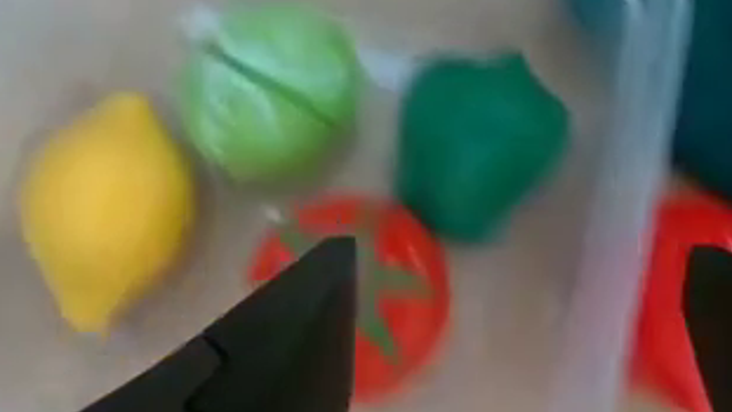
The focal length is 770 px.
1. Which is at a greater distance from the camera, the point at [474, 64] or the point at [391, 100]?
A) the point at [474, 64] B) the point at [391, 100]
B)
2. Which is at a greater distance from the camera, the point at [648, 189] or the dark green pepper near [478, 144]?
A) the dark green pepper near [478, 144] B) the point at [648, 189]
A)
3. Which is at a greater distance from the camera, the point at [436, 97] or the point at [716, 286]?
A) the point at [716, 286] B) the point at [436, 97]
B)
